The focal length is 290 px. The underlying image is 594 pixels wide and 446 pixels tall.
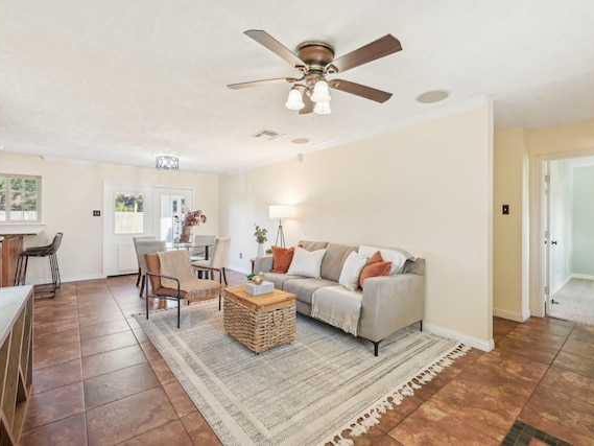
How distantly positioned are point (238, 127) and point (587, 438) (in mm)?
3912

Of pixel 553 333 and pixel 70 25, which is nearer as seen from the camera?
pixel 70 25

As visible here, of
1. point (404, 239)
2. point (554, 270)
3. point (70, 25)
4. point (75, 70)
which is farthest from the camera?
point (554, 270)

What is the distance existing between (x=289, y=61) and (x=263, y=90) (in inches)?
37.8

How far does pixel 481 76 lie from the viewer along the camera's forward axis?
225 centimetres

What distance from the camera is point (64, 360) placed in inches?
98.0

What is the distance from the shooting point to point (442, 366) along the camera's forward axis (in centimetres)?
236

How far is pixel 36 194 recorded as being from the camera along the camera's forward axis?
5.32 metres

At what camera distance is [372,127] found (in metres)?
3.51

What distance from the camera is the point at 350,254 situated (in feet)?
11.2

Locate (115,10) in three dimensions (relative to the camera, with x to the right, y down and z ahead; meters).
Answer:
(-0.97, -1.14, 1.59)

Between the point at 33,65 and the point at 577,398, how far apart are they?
4535 millimetres

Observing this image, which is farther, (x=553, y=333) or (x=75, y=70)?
(x=553, y=333)

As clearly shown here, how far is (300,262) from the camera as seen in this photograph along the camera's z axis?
3713 mm

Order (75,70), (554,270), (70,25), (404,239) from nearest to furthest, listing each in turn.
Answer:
(70,25), (75,70), (404,239), (554,270)

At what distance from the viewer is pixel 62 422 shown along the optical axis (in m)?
1.76

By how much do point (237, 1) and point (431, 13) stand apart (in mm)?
1042

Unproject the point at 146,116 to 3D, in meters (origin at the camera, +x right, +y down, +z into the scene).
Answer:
(-1.64, -1.16, 3.22)

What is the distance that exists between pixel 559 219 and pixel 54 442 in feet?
22.1

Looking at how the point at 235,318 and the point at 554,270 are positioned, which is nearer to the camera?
the point at 235,318

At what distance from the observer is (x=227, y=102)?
283 cm

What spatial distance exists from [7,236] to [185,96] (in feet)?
12.3

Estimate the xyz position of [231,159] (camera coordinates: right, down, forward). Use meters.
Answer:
(-1.21, -1.18, 5.41)
